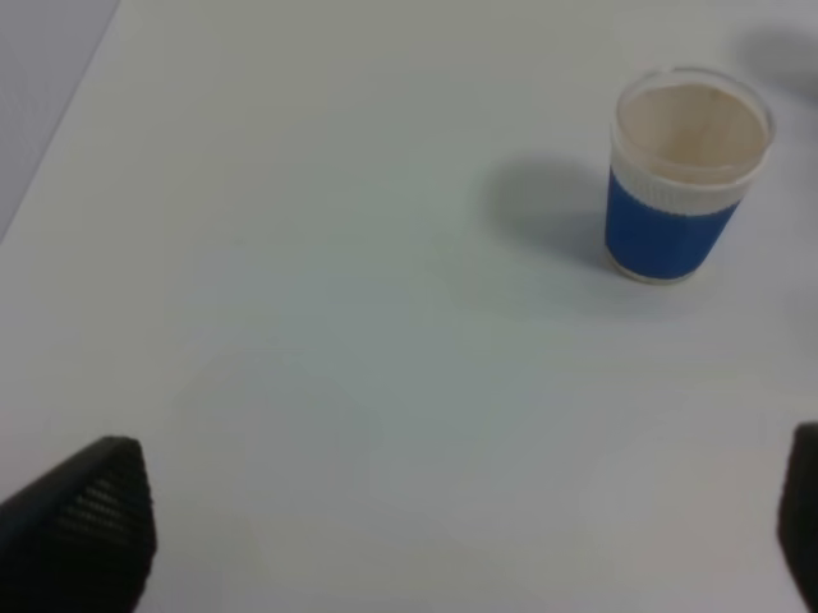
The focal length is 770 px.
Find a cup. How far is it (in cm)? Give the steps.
Pixel: (692, 134)
Opposite edges: (682, 278), (697, 68)
Span in the image = √((697 - 682)² + (278 - 68)²) = 211 px
Physical span ≈ 11.1 cm
Distance = focal length × physical span / span in the image = 770 × 11.1 / 211 = 40.5 cm
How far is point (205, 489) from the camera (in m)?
0.365
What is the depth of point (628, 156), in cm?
35.8
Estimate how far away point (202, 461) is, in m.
0.375
